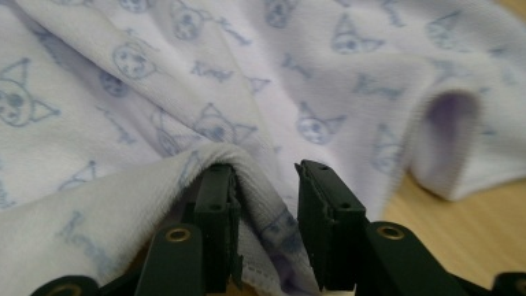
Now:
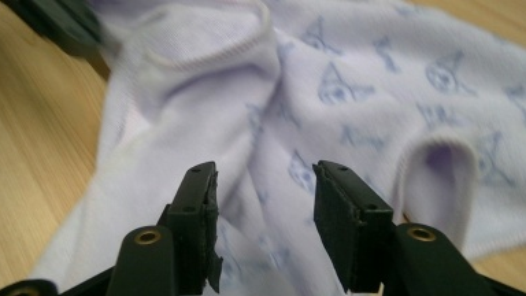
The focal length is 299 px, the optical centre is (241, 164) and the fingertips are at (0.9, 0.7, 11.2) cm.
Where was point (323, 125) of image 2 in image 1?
[338, 74]
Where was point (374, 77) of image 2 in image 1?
[381, 31]
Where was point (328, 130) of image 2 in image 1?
[342, 79]
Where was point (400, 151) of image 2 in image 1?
[414, 100]
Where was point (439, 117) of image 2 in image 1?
[446, 70]
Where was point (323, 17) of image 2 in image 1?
out of view
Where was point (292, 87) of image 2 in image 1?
[305, 35]
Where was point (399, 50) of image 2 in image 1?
[404, 5]
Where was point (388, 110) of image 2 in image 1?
[404, 61]
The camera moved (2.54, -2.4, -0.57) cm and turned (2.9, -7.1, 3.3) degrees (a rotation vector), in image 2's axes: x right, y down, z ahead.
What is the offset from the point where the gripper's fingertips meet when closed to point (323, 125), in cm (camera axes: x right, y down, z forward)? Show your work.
Match in image 1: (338, 74)
Lens distortion: small
With the camera's turn undone = (338, 74) rotated by (-2.9, 7.1, -3.3) degrees = (374, 80)
Parallax in x = 374 - 323 = 51 px
Pixels from centre = 374 - 241 = 133 px
Depth = (focal length * move right - pixels from centre * move ahead) / parallax = (299 * 2.54 - 133 * (-0.57)) / 51 = (759.46 - (-75.81)) / 51 = 835.27 / 51 = 16.4 cm
Right of the camera = (x - centre x) * depth / focal length = (323 - 241) * 16.4 / 299 = 4.5 cm
Down from the camera = (y - centre y) * depth / focal length = (125 - 164) * 16.4 / 299 = -2.1 cm
From the fingertips = (right, down, depth) - fingertips = (4.5, -2.1, 16.4) - (0.9, 0.7, 11.2) = (3.6, -2.8, 5.2) cm
Would the fingertips close on that exact spot? no
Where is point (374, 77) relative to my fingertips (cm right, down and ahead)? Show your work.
Match in image 1: (381, 31)
Lens distortion: small
With the camera's turn undone = (381, 31) rotated by (-2.9, 7.1, -3.3) degrees = (417, 31)
Parallax in y = 31 - 77 = -46 px
Pixels from centre = 31 - 164 = -133 px
Depth = (focal length * move down - pixels from centre * move ahead) / parallax = (299 * (-2.4) - (-133) * (-0.57)) / (-46) = (-717.6 - 75.81) / (-46) = -793.41 / (-46) = 17.2 cm
Right of the camera = (x - centre x) * depth / focal length = (374 - 241) * 17.2 / 299 = 7.7 cm
Down from the camera = (y - centre y) * depth / focal length = (77 - 164) * 17.2 / 299 = -5.0 cm
From the fingertips = (right, down, depth) - fingertips = (7.7, -5.0, 17.2) - (0.9, 0.7, 11.2) = (6.8, -5.7, 6.0) cm
Would the fingertips close on that exact spot? no
